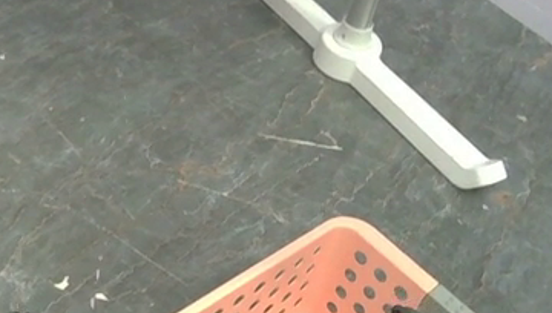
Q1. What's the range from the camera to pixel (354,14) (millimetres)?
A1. Somewhere near 600 mm.

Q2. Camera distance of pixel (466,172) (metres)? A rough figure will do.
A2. Looks like 0.54 m.

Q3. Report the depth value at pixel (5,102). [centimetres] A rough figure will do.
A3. It's about 50 cm away.

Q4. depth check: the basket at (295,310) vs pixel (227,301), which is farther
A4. I think the basket at (295,310).

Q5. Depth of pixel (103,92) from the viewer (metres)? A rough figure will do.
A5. I'd say 0.53 m.

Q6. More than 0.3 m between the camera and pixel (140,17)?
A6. yes

